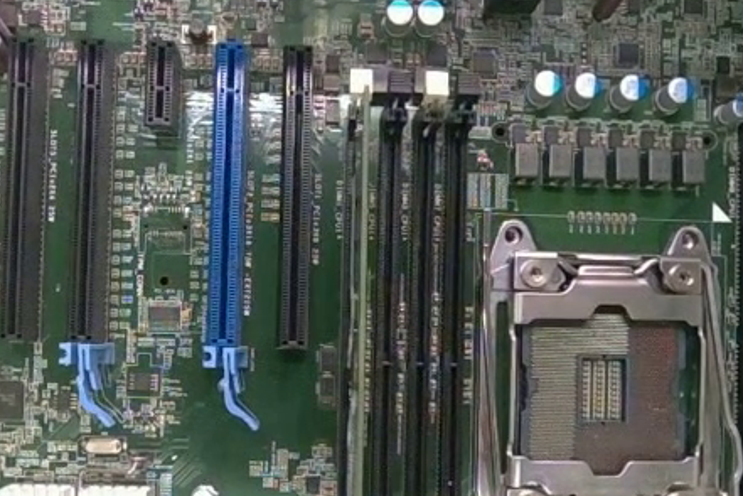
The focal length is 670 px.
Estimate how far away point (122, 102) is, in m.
0.205
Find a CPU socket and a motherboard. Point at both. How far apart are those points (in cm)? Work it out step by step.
CPU socket: at (604, 420), depth ≈ 20.5 cm
Motherboard: at (432, 248), depth ≈ 20.6 cm
Gap across the image ≈ 7.5 cm
Depth gap = 20.6 − 20.5 = 0.1 cm
Total distance = √(gap across the image² + depth gap²) = √(7.5² + 0.1²) = 7.5 cm
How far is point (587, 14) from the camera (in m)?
0.211
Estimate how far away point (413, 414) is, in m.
0.204
